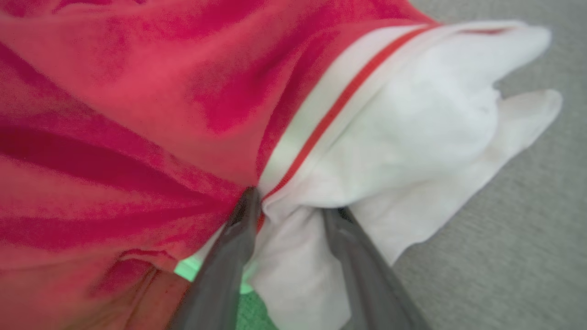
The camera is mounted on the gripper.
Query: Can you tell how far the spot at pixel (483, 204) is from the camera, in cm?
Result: 8.8
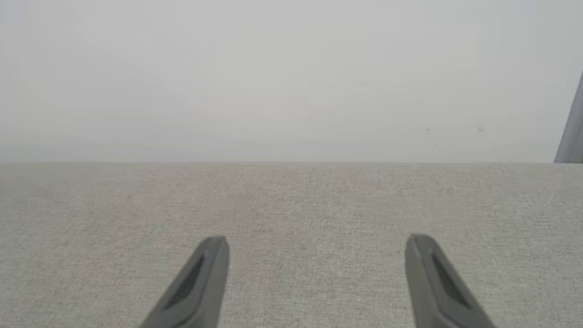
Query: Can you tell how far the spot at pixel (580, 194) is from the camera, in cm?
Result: 35.1
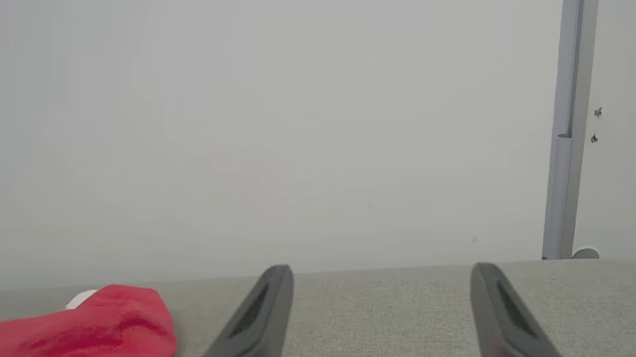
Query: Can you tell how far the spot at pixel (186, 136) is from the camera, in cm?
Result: 61.8
